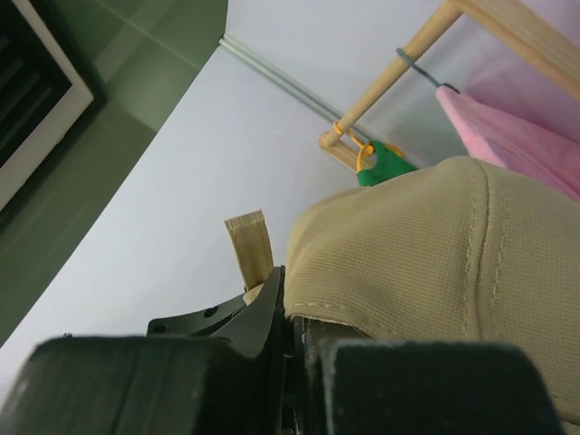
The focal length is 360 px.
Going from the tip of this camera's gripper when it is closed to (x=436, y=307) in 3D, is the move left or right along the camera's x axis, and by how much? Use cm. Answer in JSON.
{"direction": "right", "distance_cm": 4.0}

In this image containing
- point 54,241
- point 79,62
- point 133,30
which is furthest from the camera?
point 54,241

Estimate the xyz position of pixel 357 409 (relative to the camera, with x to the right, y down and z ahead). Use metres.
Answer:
(0.005, 0.016, 0.030)

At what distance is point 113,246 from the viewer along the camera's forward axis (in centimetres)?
83.8

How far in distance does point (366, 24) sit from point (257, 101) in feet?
1.188

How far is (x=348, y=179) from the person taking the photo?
96.6cm

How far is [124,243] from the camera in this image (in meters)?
0.844

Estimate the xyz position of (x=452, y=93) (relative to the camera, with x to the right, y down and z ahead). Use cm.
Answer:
(22.2, -17.8, 49.1)

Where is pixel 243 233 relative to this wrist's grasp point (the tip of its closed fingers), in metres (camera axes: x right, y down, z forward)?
(-0.022, -0.013, 0.015)

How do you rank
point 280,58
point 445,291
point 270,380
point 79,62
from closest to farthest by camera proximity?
point 270,380
point 445,291
point 280,58
point 79,62

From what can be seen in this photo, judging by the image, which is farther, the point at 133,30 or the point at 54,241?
the point at 54,241

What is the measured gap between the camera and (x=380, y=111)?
0.863 meters

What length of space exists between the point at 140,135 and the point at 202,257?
173.8 cm

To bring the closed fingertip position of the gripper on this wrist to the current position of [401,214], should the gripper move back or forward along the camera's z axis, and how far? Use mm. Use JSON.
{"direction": "back", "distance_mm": 33}

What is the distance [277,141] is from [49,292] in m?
0.646

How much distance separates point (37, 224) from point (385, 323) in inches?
101.83

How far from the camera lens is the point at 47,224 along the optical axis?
7.058 feet

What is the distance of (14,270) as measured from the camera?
2.095 metres

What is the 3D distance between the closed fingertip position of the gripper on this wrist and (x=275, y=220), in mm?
774

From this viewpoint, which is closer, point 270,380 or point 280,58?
point 270,380

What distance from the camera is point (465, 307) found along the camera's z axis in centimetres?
9.8

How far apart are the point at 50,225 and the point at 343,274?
8.350 ft

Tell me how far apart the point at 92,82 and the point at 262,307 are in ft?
7.918

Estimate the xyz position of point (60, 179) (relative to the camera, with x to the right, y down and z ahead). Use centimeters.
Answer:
(-144.9, -26.0, 218.3)

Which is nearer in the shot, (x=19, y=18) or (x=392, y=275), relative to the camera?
(x=392, y=275)

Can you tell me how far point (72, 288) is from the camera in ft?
2.641

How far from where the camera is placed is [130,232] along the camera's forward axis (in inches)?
33.44
